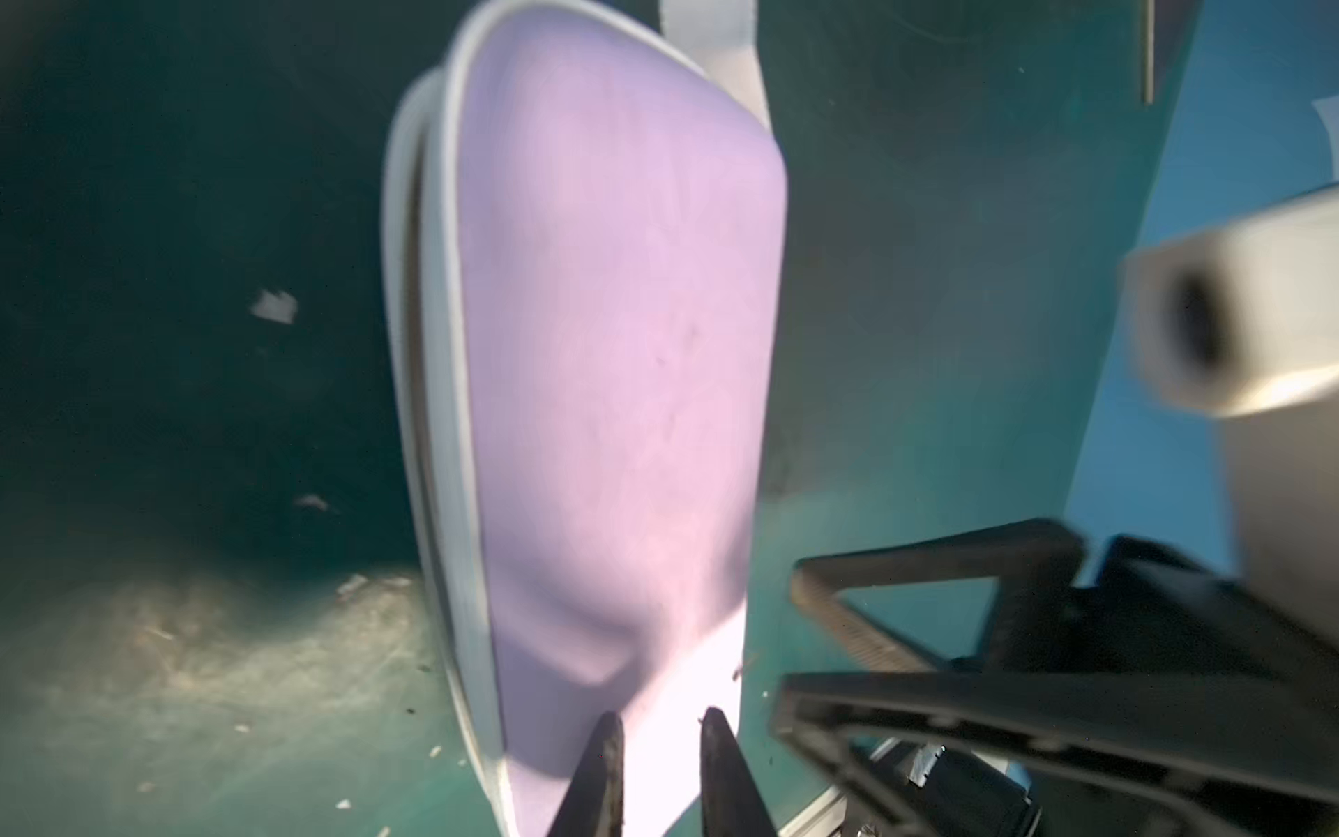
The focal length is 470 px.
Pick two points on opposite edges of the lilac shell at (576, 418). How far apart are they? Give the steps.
Actual size ≈ 8.7 cm
Endpoints: (398, 418), (764, 418)
Apparent size = 764 − 398 = 366 px
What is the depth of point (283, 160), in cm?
8.7
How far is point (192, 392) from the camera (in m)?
0.088
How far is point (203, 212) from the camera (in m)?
0.083
